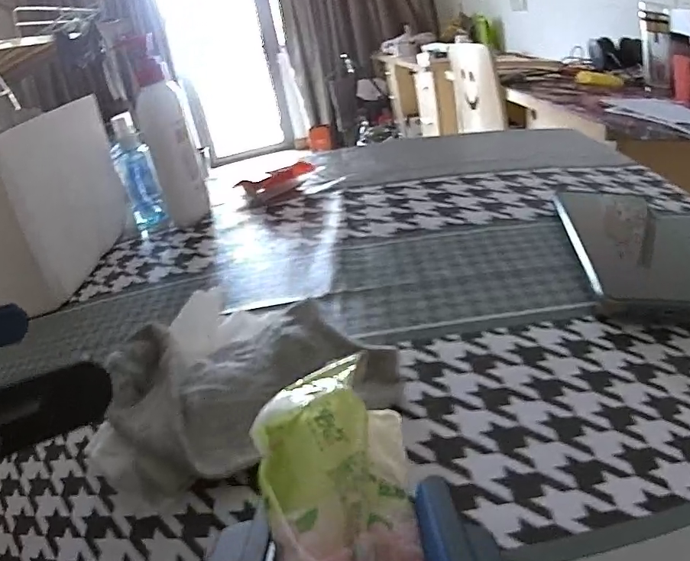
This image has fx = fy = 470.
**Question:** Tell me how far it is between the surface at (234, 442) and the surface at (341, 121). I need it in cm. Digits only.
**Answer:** 333.5

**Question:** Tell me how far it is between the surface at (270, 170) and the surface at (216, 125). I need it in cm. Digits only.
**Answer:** 373.3

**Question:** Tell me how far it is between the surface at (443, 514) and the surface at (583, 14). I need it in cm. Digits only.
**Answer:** 185.6

